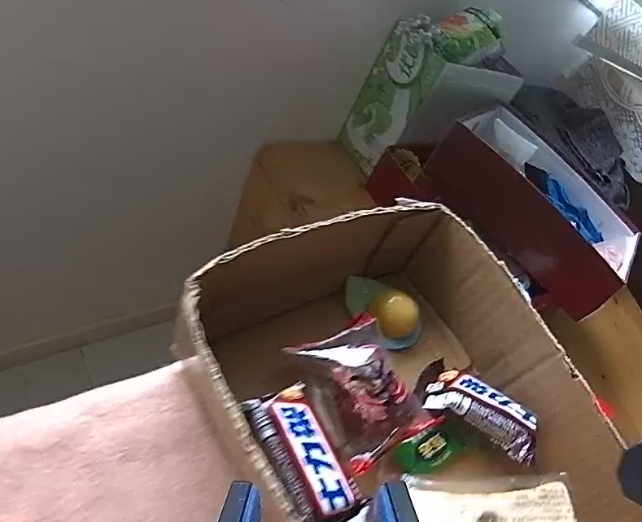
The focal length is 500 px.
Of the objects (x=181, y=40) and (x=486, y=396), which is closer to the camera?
(x=486, y=396)

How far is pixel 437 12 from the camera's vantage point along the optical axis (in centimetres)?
68.4

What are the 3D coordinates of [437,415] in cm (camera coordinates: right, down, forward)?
(5.9, 7.6, 23.9)

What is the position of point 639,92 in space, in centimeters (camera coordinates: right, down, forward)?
(64.4, -38.6, 84.9)

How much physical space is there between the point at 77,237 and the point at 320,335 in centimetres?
58.2

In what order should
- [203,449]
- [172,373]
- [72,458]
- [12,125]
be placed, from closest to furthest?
[72,458] < [203,449] < [172,373] < [12,125]

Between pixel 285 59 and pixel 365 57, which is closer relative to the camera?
pixel 285 59

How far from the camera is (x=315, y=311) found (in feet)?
0.917

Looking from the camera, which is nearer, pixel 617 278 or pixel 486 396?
pixel 486 396

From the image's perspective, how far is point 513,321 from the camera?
0.872 feet

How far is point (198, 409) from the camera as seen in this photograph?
0.737 ft

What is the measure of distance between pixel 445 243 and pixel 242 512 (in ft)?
0.727

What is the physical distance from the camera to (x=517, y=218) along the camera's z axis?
24.95 inches

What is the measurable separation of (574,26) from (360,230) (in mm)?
867

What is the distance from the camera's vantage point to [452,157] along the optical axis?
658mm

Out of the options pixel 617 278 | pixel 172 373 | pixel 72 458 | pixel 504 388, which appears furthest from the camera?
pixel 617 278

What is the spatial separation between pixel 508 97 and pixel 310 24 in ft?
1.112

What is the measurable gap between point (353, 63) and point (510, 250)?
1.158 feet

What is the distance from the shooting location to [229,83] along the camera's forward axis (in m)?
0.641

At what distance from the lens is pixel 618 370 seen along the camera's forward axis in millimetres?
756

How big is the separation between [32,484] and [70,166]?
0.527 meters

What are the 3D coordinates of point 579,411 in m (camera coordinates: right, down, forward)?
(0.142, 0.076, 0.239)

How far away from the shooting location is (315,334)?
27.0 cm
